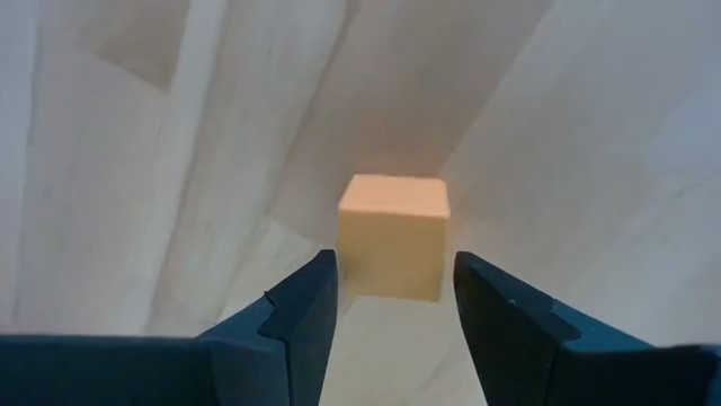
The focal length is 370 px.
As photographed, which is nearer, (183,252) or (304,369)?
(304,369)

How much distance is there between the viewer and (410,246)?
100 mm

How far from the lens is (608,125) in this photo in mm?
108

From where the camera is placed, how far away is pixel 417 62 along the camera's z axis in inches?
4.30

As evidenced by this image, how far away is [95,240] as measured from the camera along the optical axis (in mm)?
156

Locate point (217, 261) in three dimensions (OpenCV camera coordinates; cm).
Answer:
(-6.0, 2.2, 15.1)

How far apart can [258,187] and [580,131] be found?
0.356ft

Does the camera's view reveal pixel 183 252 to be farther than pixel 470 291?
Yes

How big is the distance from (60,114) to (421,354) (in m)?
0.169

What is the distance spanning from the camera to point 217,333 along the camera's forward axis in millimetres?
62

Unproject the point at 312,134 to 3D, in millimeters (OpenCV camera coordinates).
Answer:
(-17, -24, 123)

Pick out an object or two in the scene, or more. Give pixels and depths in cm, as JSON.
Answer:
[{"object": "small orange block", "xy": [392, 235], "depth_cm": 10.0}]

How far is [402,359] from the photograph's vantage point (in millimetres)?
156

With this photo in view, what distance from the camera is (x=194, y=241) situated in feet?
0.487

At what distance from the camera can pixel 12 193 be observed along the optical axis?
0.152 m

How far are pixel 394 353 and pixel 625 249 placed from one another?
9.6 centimetres

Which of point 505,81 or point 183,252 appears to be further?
point 183,252

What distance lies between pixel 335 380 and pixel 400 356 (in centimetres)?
3.5
